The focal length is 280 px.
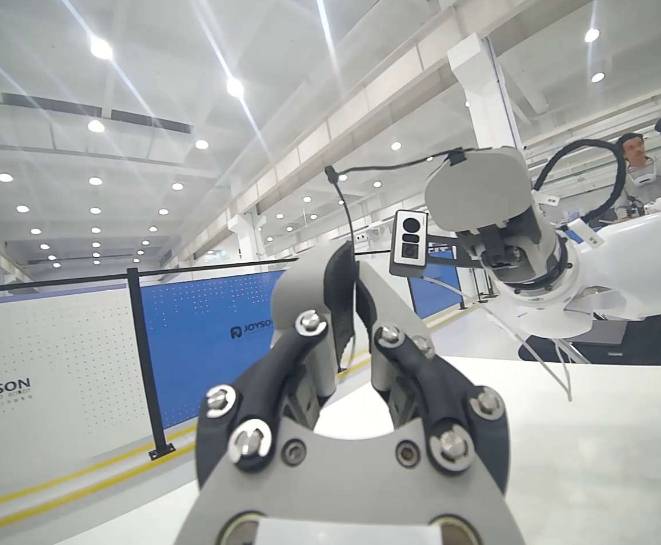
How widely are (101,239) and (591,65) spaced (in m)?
10.362

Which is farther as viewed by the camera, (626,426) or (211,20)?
(211,20)

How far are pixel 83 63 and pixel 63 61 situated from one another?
0.223 metres

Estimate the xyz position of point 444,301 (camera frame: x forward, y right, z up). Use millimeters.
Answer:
(4021, 1717, -444)

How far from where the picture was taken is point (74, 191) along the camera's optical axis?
5.134 metres

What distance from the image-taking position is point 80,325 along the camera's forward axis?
5.193 feet

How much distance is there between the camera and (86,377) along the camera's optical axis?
1.571 meters

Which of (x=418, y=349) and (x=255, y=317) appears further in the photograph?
(x=255, y=317)

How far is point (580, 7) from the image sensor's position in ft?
9.661

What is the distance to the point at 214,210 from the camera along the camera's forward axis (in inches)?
260.12

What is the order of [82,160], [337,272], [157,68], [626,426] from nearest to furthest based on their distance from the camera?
[337,272] → [626,426] → [157,68] → [82,160]

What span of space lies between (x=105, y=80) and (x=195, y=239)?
13.317 ft

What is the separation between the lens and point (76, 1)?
2701mm

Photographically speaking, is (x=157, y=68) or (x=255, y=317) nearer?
(x=255, y=317)

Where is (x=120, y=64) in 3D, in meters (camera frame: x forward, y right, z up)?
(3.449, -2.798, 2.734)

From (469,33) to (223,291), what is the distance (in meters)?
4.675

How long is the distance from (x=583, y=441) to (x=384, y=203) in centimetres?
611.7

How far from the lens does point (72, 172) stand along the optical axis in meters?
4.744

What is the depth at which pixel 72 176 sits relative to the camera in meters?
4.822

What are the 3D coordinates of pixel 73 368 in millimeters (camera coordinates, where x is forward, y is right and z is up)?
(1547, -1435, -538)

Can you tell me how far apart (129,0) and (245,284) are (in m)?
3.604

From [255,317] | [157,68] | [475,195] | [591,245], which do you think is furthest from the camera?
[157,68]

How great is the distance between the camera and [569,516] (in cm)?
21.7
